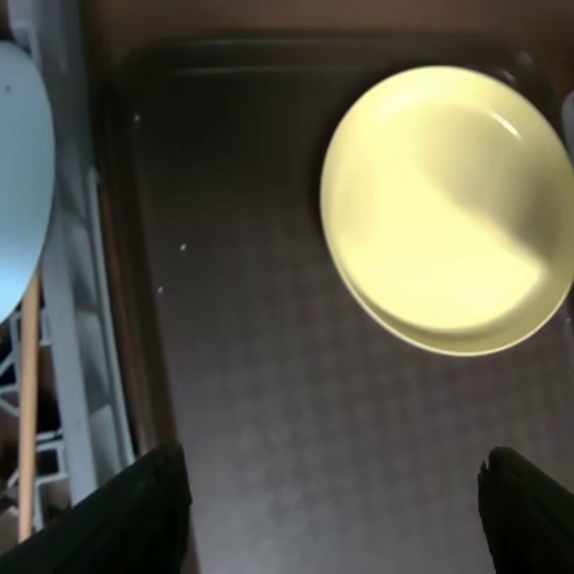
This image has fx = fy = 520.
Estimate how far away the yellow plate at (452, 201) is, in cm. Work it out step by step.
Real size ~ 18.7 cm
Edges: (415, 68), (486, 353)
Size in the image = sqrt((486 - 415)**2 + (353 - 68)**2) = 294 px
Distance = focal length * real size / size in the image = 520 * 18.7 / 294 = 33.1 cm
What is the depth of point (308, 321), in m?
0.311
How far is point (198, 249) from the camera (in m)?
0.296
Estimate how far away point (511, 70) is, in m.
0.371
